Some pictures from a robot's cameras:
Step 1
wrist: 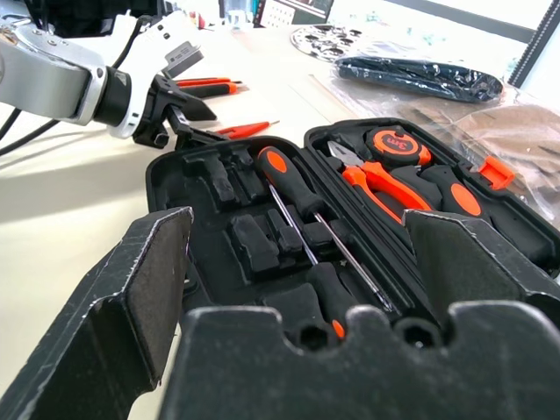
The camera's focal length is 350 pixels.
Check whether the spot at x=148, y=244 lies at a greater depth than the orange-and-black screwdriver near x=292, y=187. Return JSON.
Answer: {"value": false}
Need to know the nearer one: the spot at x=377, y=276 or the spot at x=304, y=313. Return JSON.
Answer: {"value": "spot at x=304, y=313"}
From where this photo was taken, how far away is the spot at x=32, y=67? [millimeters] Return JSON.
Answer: {"value_mm": 238}
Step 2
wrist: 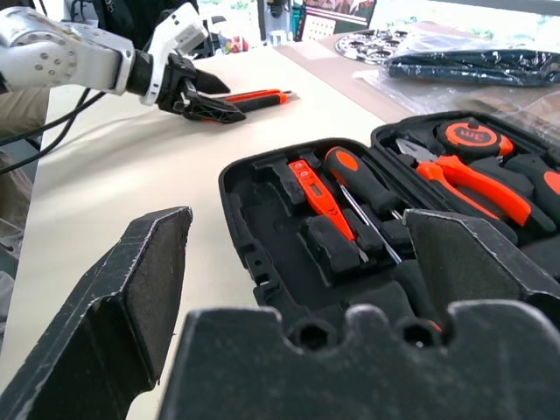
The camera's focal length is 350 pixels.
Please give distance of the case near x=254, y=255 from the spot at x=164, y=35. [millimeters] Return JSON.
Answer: {"value_mm": 280}
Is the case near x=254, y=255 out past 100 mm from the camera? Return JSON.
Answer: {"value": true}
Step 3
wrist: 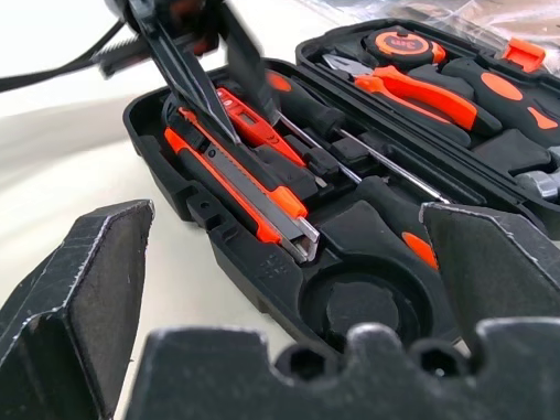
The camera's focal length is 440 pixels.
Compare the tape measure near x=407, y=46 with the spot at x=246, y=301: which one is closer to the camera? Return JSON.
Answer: {"value": "spot at x=246, y=301"}
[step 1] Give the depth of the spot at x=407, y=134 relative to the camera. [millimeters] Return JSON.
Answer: {"value_mm": 367}
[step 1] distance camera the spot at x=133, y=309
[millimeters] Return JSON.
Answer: {"value_mm": 60}
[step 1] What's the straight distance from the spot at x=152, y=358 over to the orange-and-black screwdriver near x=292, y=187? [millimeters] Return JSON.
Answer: {"value_mm": 226}
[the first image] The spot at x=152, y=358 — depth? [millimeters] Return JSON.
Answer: {"value_mm": 66}
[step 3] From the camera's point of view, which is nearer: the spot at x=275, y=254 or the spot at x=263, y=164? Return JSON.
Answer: {"value": "spot at x=275, y=254"}
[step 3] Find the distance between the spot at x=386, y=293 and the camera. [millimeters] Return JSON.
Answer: {"value_mm": 204}
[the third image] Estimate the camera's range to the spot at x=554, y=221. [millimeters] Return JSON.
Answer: {"value_mm": 235}
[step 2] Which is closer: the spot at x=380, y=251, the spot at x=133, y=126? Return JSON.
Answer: {"value": "spot at x=380, y=251"}
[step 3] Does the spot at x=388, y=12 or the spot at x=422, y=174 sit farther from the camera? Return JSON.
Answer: {"value": "spot at x=388, y=12"}
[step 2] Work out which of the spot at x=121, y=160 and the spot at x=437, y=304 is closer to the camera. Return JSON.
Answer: {"value": "spot at x=437, y=304"}
